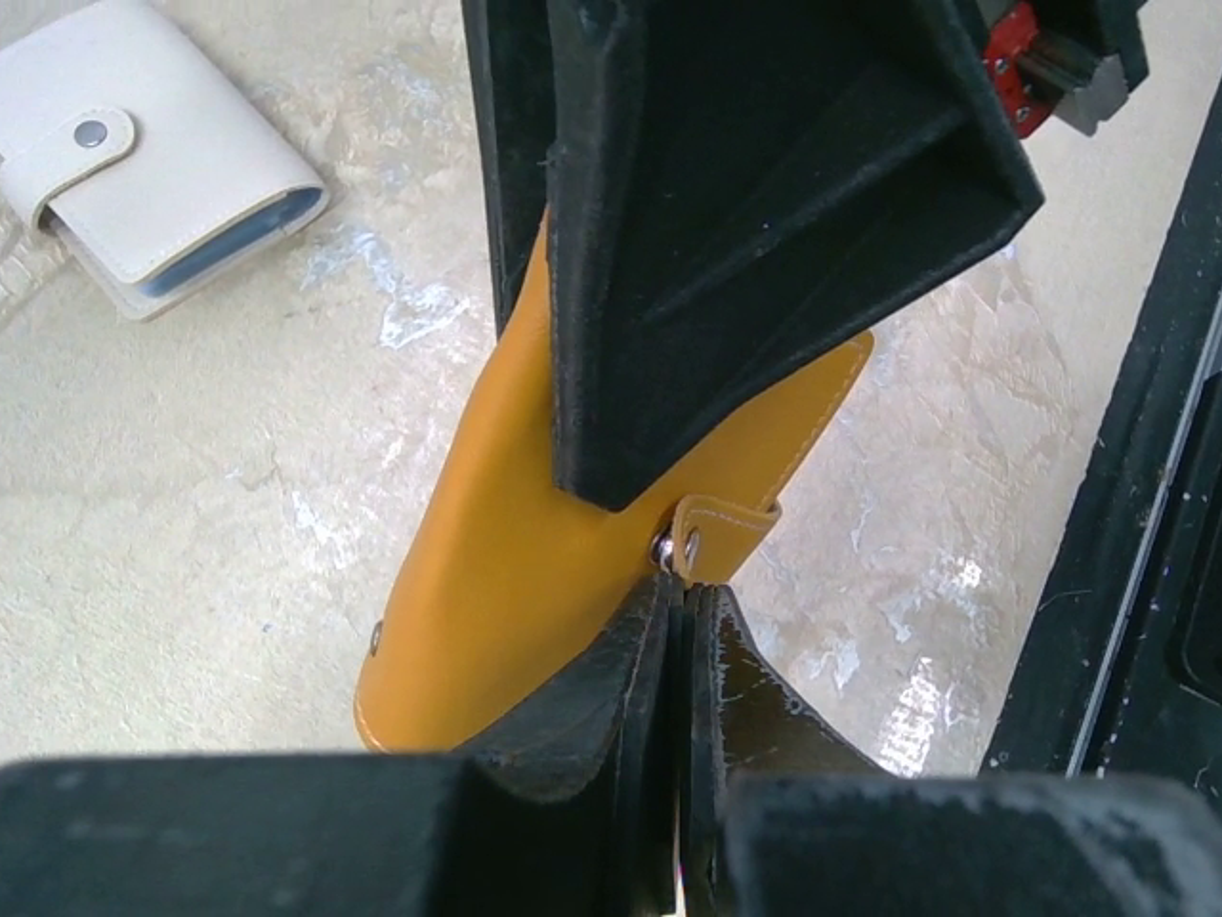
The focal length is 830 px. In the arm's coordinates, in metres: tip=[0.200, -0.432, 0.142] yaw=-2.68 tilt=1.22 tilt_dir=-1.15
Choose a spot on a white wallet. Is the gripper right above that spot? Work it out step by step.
White wallet: pixel (149, 167)
Going straight down, the gripper lands at: (657, 682)
Error right in the picture ~ -0.177 m
Error up in the picture ~ 0.158 m
Picture right, in the arm's axes = (cos(yaw), sin(yaw)) = (cos(-2.68), sin(-2.68)) = (-0.895, -0.445)
Picture up, in the arm's axes = (-sin(yaw), cos(yaw)) = (0.445, -0.895)
Move = error right * picture right + error up * picture up = -0.177 * (-0.895, -0.445) + 0.158 * (0.445, -0.895) = (0.229, -0.063) m
New position = tip + move = (0.200, -0.432) + (0.229, -0.063) = (0.429, -0.495) m
Distance to move = sqrt(0.229**2 + (-0.063)**2) = 0.238 m
Lined up (within 0.02 m)? 0.238 >= 0.02, so no
